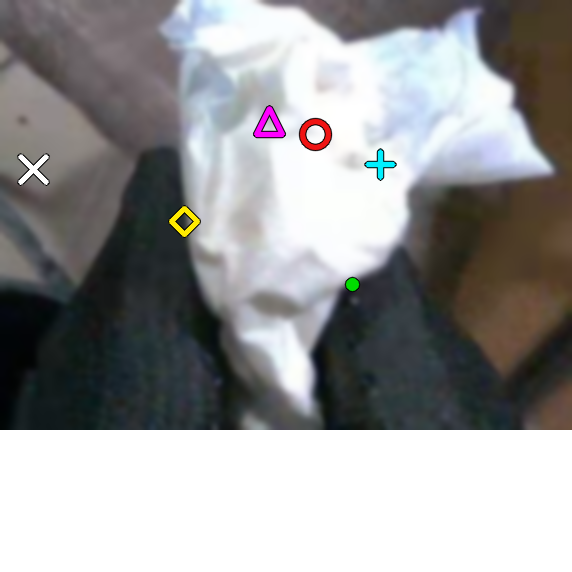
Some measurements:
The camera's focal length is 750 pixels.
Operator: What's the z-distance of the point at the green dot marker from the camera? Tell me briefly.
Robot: The depth is 6.4 centimetres.
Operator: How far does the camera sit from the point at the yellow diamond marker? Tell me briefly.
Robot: It's roughly 6.6 centimetres from the lens.
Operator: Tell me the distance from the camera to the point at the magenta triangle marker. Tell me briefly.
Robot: 6.5 centimetres, roughly.
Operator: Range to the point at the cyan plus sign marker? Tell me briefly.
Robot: 6.8 centimetres from the camera.
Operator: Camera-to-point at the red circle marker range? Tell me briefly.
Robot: I'd say 6.6 centimetres.
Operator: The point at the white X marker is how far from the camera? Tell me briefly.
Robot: Somewhere near 94.9 centimetres.
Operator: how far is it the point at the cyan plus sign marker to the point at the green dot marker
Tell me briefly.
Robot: The distance is about 1.1 centimetres.
